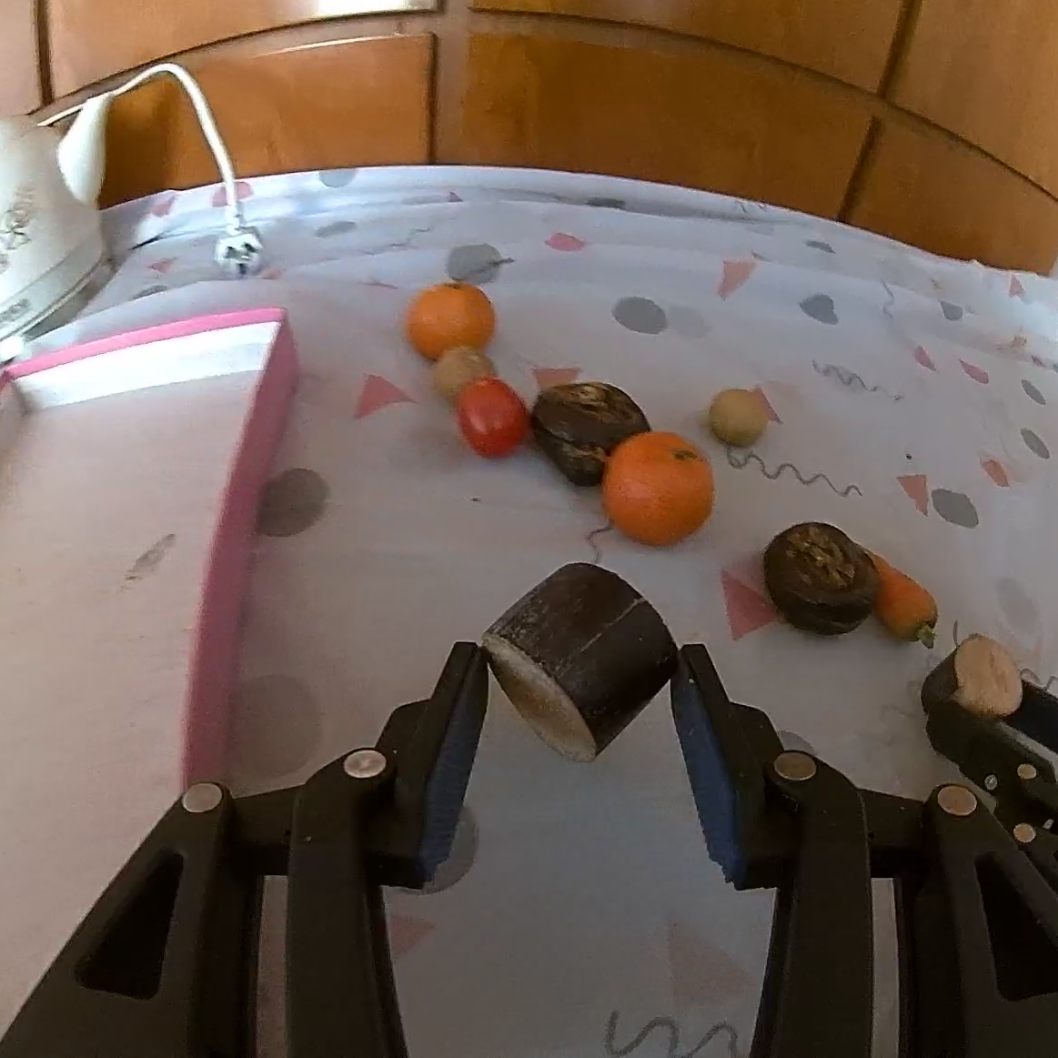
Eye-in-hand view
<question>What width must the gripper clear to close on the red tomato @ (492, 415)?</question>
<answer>1.0 in</answer>
